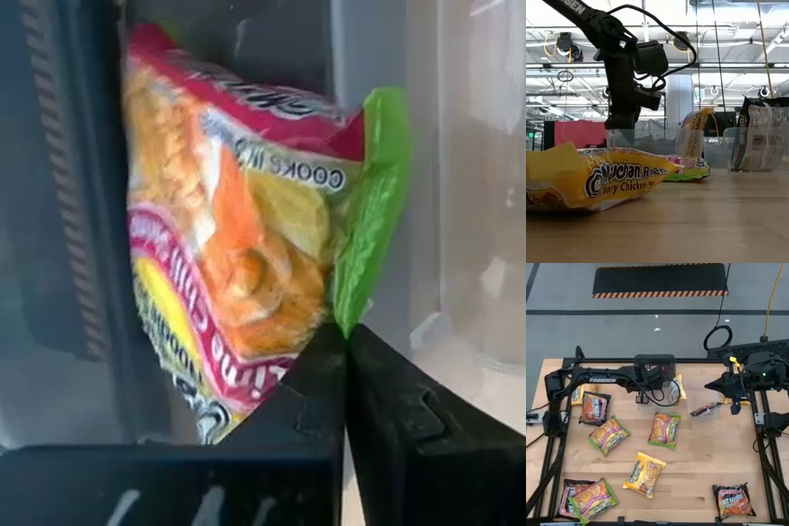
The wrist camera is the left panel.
Could you estimate how far the green-edged pink-and-orange noodle packet near (250,249) is from the camera in millimetres?
117 mm from the camera.
Could you estimate how far the spot at (165,25) is from the camera in millimetres?
189 mm from the camera.
Could you estimate how far the spot at (371,143) is from the camera in millimetres?
102 mm from the camera.
Could you estimate how far the spot at (22,322) is from the camera in millimetres?
186 mm from the camera.
Could you estimate how far the spot at (316,126) is from the camera in millimetres?
112 mm from the camera.
Could you estimate how far the spot at (139,86) is from the camera in millimetres?
160 mm from the camera.
Estimate the camera's range to the spot at (171,346). Report lengths in millimetres.
About 148 mm.
Depth estimate for the spot at (157,224), please. Report lengths in millimetres.
I'd estimate 151 mm.
